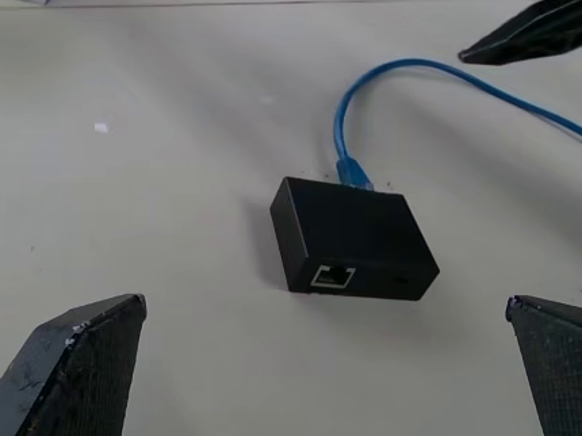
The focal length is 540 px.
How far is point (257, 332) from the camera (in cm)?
18.2
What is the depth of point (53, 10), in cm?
26.8
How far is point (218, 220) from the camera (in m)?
0.211
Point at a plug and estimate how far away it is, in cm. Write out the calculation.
Pixel: (349, 240)
Endpoints: (276, 233), (427, 244)
Apparent size = sqrt((427 - 276)^2 + (244 - 233)^2) = 151 px
Real size ≈ 5.9 cm
Depth = focal length * real size / apparent size = 540 * 5.9 / 151 = 21.1 cm
